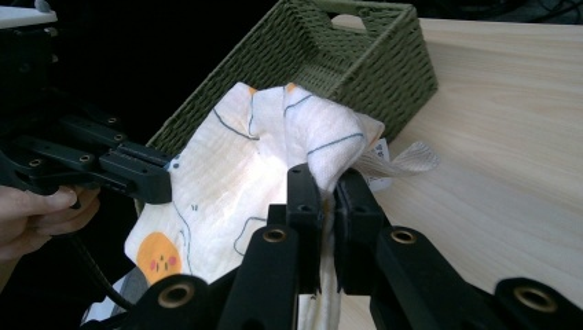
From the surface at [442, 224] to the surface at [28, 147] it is 32.7 centimetres.
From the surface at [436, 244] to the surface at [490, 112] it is 15.9 centimetres.
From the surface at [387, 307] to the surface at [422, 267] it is 1.8 centimetres.
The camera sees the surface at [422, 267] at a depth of 6.1 centimetres.
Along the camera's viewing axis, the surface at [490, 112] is 32.3 centimetres out.
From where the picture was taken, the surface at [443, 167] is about 31.9 centimetres away.
